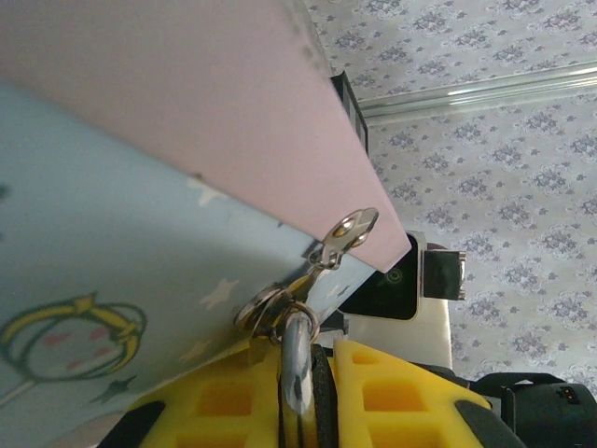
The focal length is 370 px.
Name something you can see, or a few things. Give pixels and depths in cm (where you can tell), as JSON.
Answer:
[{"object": "pale blue tin", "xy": [112, 280]}, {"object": "padlock", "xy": [296, 347], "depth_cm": 6.5}, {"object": "metal hasp", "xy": [343, 231]}]

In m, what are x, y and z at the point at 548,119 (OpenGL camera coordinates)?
(0.465, 0.198, -0.686)

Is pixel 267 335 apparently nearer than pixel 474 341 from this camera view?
Yes

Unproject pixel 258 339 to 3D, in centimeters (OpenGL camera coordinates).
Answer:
(-1.1, -2.7, -8.7)

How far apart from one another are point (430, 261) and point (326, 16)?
53.0 cm

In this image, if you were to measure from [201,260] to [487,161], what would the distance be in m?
0.756

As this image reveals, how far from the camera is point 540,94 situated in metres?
0.696

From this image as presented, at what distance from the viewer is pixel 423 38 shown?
2.017 feet

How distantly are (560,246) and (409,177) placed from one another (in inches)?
11.48

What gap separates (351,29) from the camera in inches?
23.54

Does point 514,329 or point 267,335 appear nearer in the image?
point 267,335

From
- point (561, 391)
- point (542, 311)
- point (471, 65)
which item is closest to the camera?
point (561, 391)

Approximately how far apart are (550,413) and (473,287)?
501 mm

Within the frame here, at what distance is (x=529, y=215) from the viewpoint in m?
0.659

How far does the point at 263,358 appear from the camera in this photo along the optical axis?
81mm

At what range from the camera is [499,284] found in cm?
64.8

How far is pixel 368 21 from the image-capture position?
1.905 feet

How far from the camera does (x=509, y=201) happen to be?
2.217 ft
